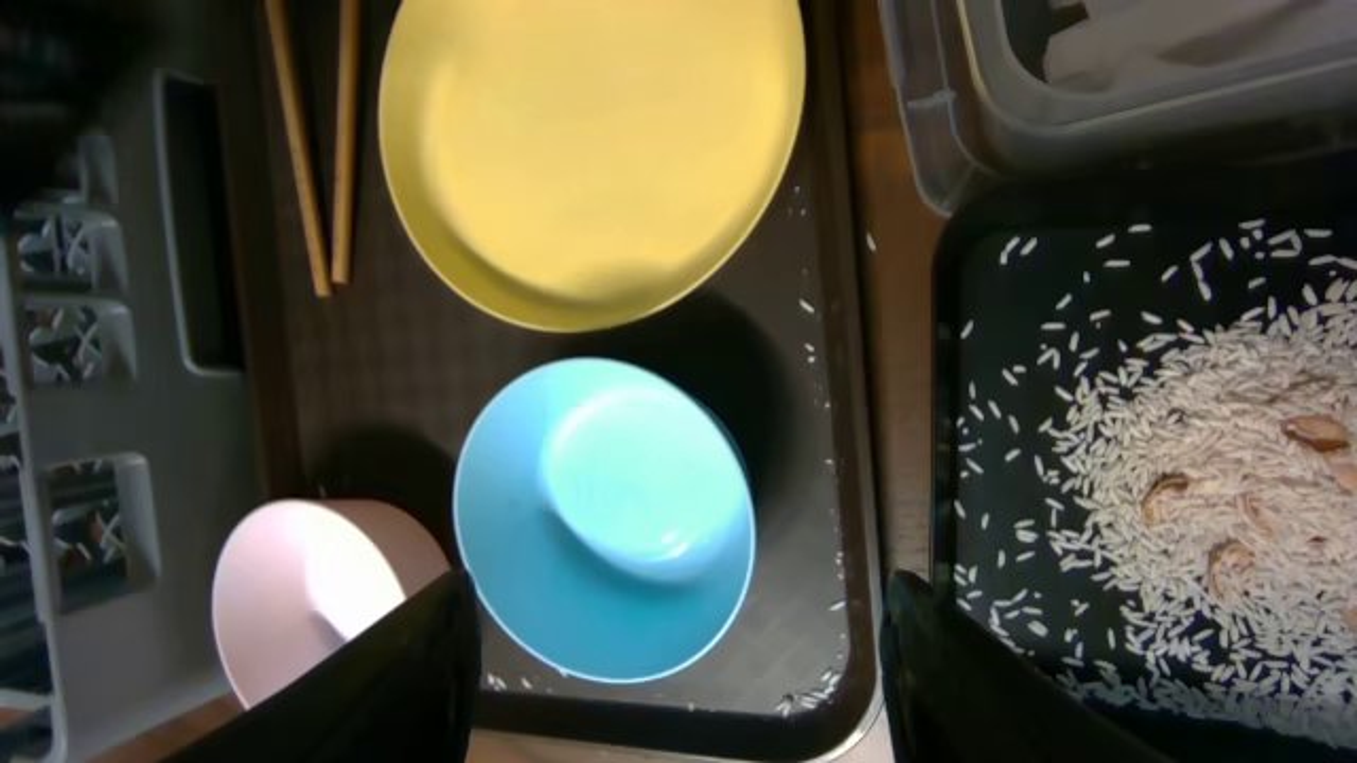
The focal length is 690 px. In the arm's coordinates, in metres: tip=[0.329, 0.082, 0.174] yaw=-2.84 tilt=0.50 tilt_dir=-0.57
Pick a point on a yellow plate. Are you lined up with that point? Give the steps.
Yellow plate: at (586, 117)
Spot straight below the gripper: (829, 448)
Error right in the image ≈ -0.099 m
Error up in the image ≈ 0.132 m
Image right, in the arm's axes = (cos(yaw), sin(yaw)) = (cos(-2.84), sin(-2.84)) = (-0.955, -0.297)
Image up, in the arm's axes = (-sin(yaw), cos(yaw)) = (0.297, -0.955)
Move = error right * image right + error up * image up = -0.099 * (-0.955, -0.297) + 0.132 * (0.297, -0.955) = (0.134, -0.097) m
Goal = tip + move = (0.329, 0.082) + (0.134, -0.097) = (0.463, -0.015) m
Length of the move = sqrt(0.134^2 + (-0.097)^2) = 0.165 m
Lined up (within 0.02 m)? 0.165 >= 0.02, so no
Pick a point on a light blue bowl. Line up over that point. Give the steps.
Light blue bowl: at (601, 494)
Spot straight below the gripper: (829, 448)
Error right in the image ≈ -0.095 m
Error up in the image ≈ -0.025 m
Image right, in the arm's axes = (cos(yaw), sin(yaw)) = (cos(-2.84), sin(-2.84)) = (-0.955, -0.297)
Image up, in the arm's axes = (-sin(yaw), cos(yaw)) = (0.297, -0.955)
Move = error right * image right + error up * image up = -0.095 * (-0.955, -0.297) + (-0.025) * (0.297, -0.955) = (0.083, 0.052) m
Goal = tip + move = (0.329, 0.082) + (0.083, 0.052) = (0.412, 0.134) m
Length of the move = sqrt(0.083^2 + 0.052^2) = 0.098 m
Lined up to begin with (within 0.02 m)? 0.098 >= 0.02, so no
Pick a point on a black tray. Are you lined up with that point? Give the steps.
Black tray: at (1194, 204)
Spot straight below the gripper: (829, 448)
Error right in the image ≈ 0.116 m
Error up in the image ≈ 0.086 m
Image right, in the arm's axes = (cos(yaw), sin(yaw)) = (cos(-2.84), sin(-2.84)) = (-0.955, -0.297)
Image up, in the arm's axes = (-sin(yaw), cos(yaw)) = (0.297, -0.955)
Move = error right * image right + error up * image up = 0.116 * (-0.955, -0.297) + 0.086 * (0.297, -0.955) = (-0.085, -0.117) m
Goal = tip + move = (0.329, 0.082) + (-0.085, -0.117) = (0.244, -0.035) m
Length of the move = sqrt((-0.085)^2 + (-0.117)^2) = 0.145 m
Lined up (within 0.02 m)? 0.145 >= 0.02, so no
